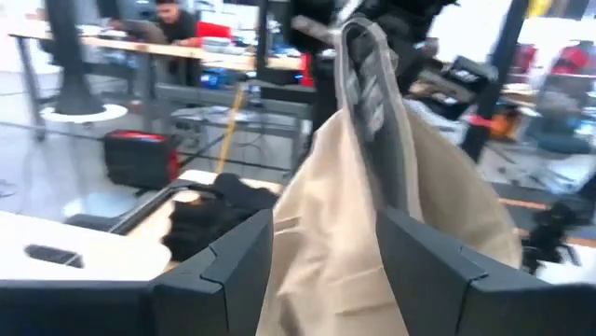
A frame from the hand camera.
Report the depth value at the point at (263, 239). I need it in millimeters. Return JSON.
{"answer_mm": 88}
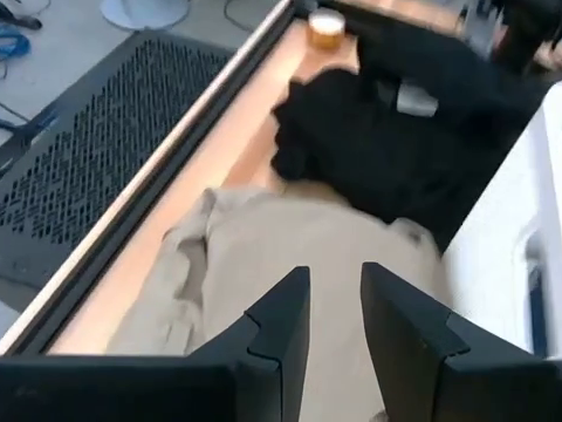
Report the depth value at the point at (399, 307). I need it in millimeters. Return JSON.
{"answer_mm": 74}
